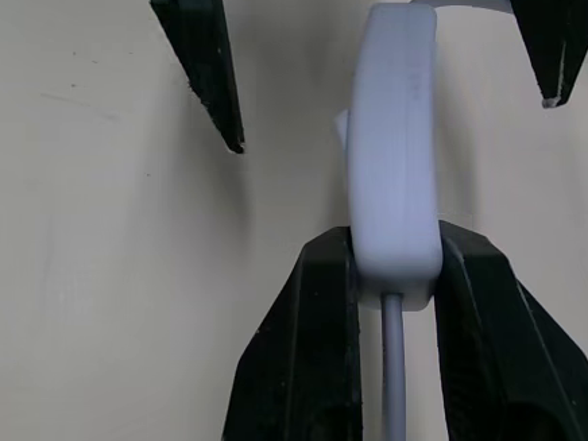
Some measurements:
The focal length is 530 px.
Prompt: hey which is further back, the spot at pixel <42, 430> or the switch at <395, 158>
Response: spot at pixel <42, 430>

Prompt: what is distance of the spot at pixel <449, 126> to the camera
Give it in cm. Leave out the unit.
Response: 20.3

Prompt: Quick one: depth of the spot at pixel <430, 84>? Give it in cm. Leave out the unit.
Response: 8.8

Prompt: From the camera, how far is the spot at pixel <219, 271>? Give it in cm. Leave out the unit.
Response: 16.1

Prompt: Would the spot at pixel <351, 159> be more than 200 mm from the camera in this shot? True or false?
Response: false

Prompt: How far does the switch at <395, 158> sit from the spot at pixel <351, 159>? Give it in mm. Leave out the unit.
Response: 7

